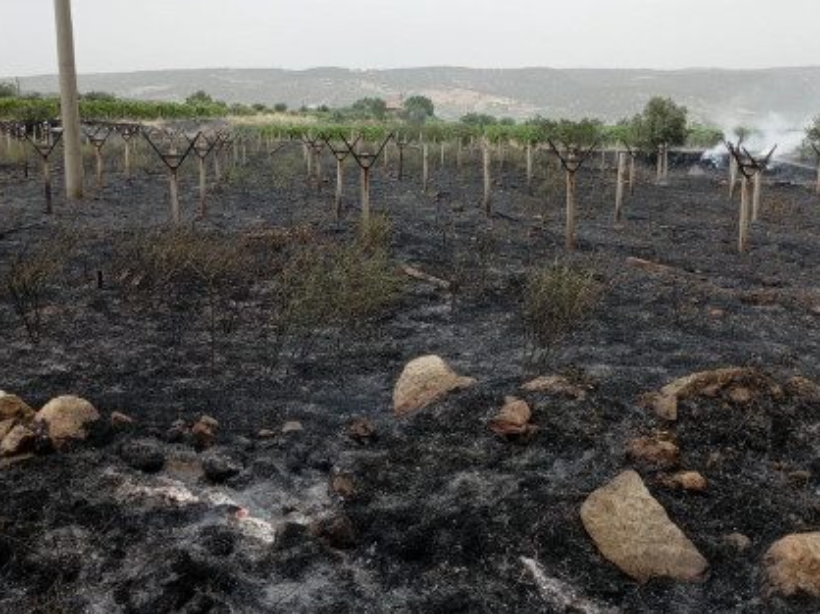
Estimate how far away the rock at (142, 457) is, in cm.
560.0
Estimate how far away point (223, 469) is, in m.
5.65
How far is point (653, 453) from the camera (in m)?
5.46
